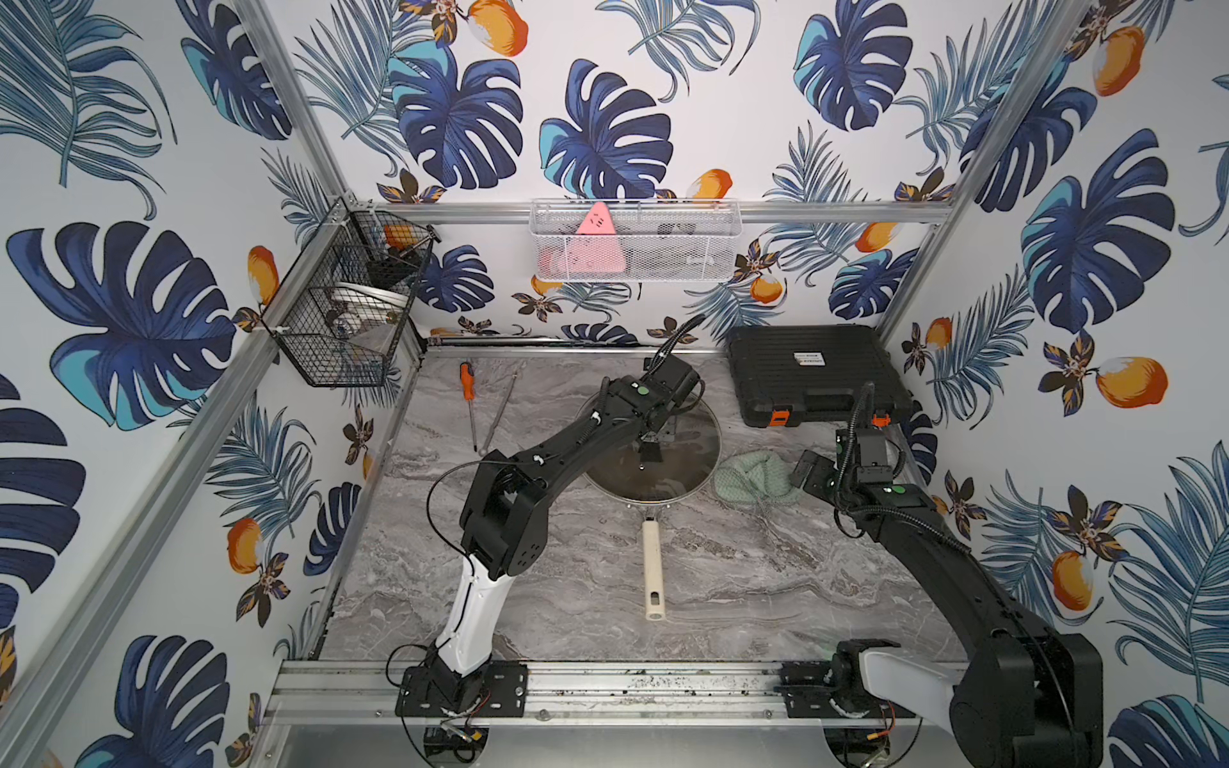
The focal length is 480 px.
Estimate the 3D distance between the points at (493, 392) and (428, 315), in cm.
28.5
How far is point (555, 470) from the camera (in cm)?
54.7
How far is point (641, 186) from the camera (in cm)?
92.0
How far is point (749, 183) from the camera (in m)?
0.919
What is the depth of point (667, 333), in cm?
125.7
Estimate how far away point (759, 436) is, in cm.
107.4
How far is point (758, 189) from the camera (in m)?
0.930
